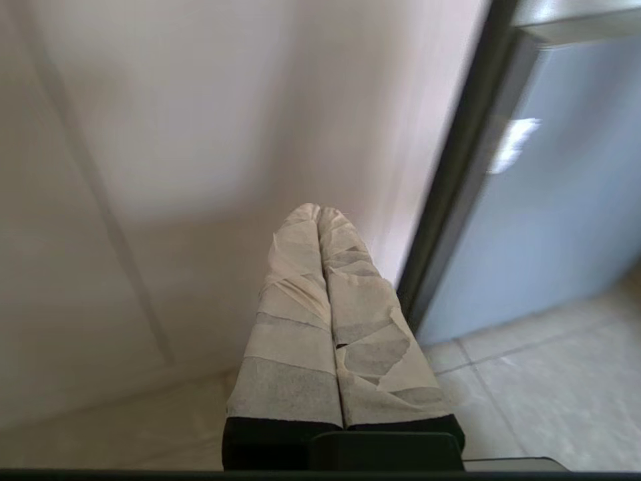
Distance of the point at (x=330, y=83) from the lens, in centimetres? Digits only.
57.4
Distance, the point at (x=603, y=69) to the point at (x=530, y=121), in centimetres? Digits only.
10.4
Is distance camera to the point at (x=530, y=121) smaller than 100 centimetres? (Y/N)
Y
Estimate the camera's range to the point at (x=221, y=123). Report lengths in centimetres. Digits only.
55.8
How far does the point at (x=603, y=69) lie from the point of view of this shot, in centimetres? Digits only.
62.0
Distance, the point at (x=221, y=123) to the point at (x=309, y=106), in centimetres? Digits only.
12.0
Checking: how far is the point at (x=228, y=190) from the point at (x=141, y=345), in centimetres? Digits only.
42.7
